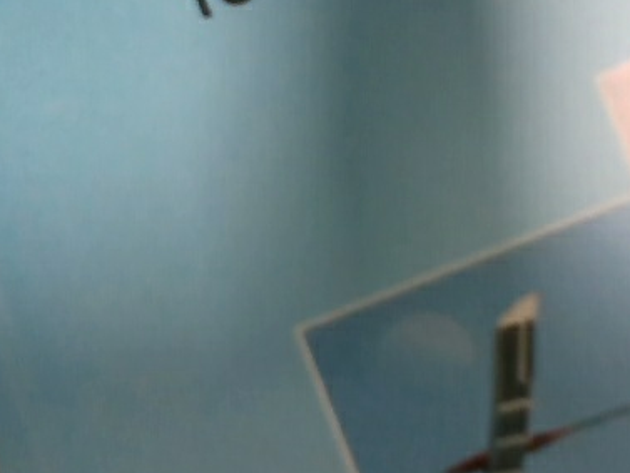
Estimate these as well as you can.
Q: depth from camera for the point at (69, 66)
Options: 68 mm | 30 mm | 102 mm | 45 mm
A: 102 mm
Q: Give me the direct distance from the point at (263, 244) to the point at (189, 346). In mm, please.
A: 13 mm
Q: Estimate the camera's range to the point at (50, 395).
Options: 171 mm | 103 mm
A: 103 mm
Q: How far is the point at (44, 315) from the point at (69, 66)?
Options: 44 mm | 25 mm | 14 mm | 8 mm
A: 25 mm
Q: Camera distance of the point at (189, 346)?
Options: 102 mm | 163 mm
A: 102 mm
Q: the camera and the point at (321, 403) less than 50 mm apart?
Options: Yes | No
A: No
Q: Estimate the true distance between the point at (50, 395) and the point at (361, 472).
Options: 32 mm | 17 mm | 61 mm | 9 mm
A: 32 mm
